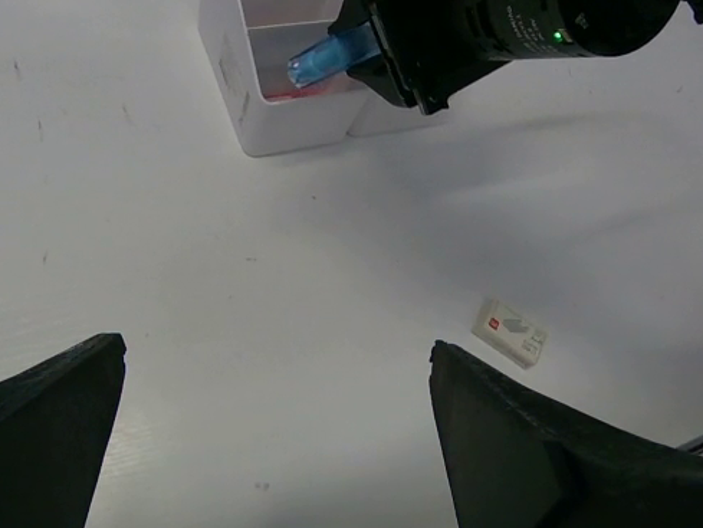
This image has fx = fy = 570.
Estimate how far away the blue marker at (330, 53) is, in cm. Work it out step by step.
Actual span ≈ 2.3 cm
Opposite edges: (324, 38), (339, 73)
Span in the image = √((339 - 324)² + (73 - 38)²) = 38 px
Depth = focal length × actual span / span in the image = 570 × 2.3 / 38 = 34.5 cm
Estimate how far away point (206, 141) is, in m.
0.45
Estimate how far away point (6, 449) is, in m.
0.09
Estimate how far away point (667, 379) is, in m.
0.48
